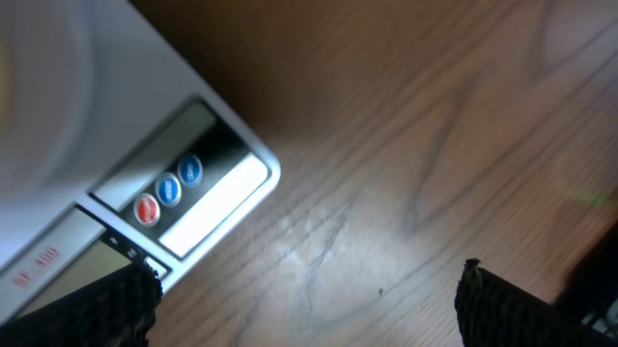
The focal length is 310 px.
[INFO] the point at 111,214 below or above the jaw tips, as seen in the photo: Above.
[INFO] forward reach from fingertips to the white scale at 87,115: 60 mm.
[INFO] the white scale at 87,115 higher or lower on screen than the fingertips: Higher.
